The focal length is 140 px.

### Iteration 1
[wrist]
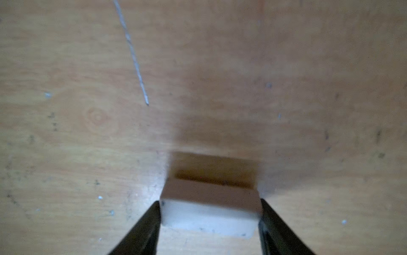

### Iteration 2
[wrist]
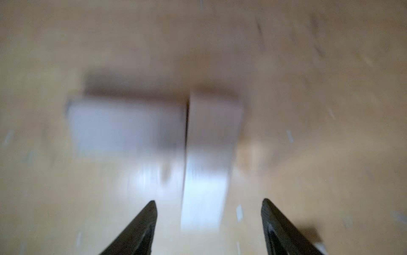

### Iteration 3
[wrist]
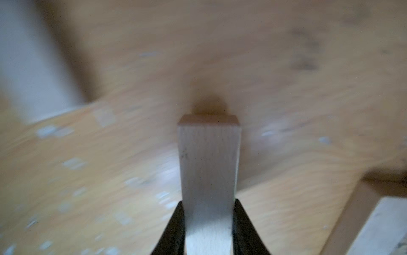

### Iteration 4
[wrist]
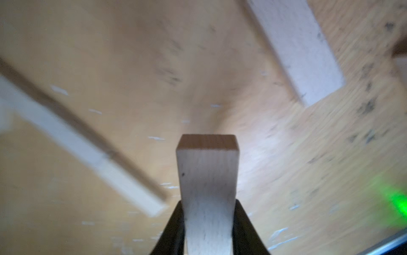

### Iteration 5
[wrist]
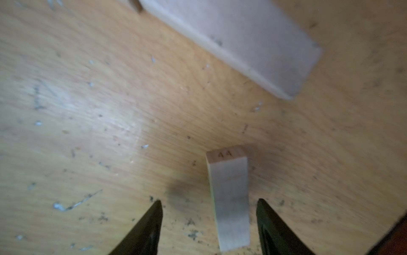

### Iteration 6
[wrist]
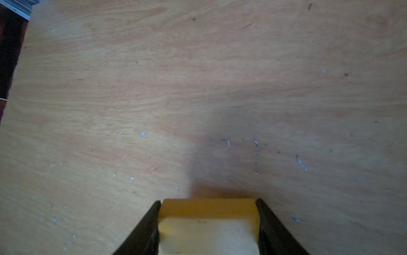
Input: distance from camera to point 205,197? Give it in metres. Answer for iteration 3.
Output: 0.077 metres
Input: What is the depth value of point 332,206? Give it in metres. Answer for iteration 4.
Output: 0.153 metres
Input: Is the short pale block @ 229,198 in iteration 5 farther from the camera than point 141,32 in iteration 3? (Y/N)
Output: Y
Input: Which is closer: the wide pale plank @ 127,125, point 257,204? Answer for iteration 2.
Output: the wide pale plank @ 127,125
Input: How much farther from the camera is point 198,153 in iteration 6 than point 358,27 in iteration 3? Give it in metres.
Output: 0.052 metres
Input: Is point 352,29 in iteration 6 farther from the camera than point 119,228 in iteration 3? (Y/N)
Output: N
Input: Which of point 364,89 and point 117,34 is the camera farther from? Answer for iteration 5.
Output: point 364,89
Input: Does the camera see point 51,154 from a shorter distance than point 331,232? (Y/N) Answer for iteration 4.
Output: N
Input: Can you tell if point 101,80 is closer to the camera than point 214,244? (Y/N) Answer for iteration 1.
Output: Y
